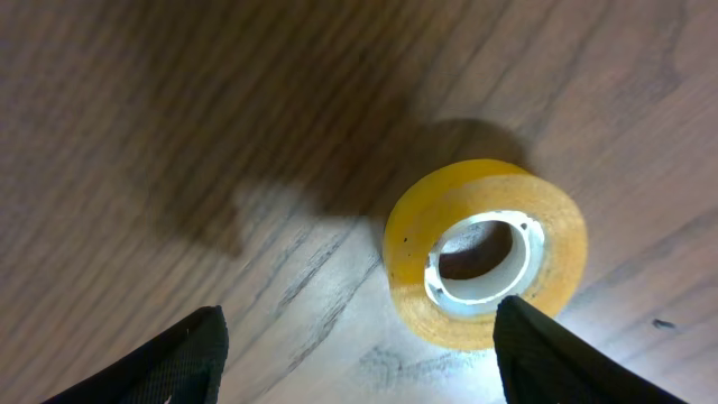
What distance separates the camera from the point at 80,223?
0.371 ft

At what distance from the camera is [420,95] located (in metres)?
0.10

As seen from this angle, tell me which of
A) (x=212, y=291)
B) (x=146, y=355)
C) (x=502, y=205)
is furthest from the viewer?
(x=212, y=291)

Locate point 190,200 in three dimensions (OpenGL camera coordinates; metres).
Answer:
(-0.051, 0.000, -0.112)

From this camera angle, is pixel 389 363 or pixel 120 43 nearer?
pixel 120 43

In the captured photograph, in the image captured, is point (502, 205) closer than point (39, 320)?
Yes

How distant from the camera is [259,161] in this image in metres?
0.11

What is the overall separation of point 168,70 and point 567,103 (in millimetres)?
114

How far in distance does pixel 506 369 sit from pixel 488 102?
0.238ft

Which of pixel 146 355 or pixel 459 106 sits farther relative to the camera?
pixel 459 106

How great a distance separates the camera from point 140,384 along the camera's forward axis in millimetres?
62

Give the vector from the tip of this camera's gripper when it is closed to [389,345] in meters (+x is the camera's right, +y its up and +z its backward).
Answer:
(0.012, -0.017, -0.034)

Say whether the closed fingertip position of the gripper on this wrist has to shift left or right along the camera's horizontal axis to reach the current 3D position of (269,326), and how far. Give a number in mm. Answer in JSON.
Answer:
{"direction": "left", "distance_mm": 30}

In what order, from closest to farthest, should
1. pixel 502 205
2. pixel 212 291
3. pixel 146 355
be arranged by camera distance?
pixel 146 355
pixel 502 205
pixel 212 291

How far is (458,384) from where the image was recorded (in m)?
0.14

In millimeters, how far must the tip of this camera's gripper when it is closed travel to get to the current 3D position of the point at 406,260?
24

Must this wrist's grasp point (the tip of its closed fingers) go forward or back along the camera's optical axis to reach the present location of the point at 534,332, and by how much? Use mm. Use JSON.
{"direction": "back", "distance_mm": 18}

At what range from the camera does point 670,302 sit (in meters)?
0.13

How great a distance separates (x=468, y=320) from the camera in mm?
107

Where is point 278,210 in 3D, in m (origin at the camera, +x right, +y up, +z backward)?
(-0.024, -0.003, -0.113)

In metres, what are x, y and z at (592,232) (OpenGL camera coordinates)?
(0.077, -0.011, -0.118)

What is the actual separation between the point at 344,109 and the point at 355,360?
88mm

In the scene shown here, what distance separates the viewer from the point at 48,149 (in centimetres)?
10.6

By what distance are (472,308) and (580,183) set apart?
52 millimetres

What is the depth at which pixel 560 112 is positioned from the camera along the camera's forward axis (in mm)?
106

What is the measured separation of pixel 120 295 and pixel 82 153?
0.158 ft

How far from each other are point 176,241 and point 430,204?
80 millimetres
